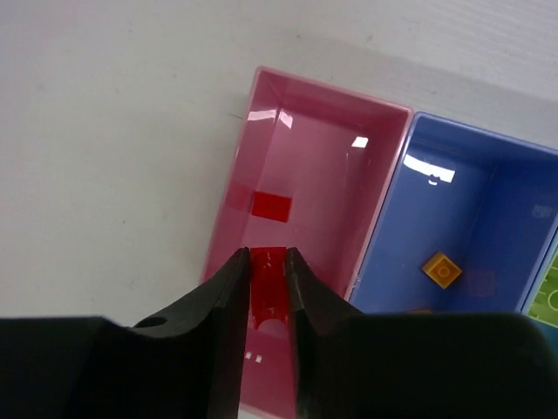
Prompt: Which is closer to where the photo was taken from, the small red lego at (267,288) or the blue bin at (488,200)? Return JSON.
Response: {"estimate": "small red lego"}

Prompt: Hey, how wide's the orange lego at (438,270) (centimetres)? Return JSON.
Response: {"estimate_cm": 2.0}

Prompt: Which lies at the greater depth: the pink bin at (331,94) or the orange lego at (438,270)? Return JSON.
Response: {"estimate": "orange lego"}

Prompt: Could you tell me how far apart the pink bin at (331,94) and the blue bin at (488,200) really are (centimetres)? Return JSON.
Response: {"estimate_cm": 12.2}

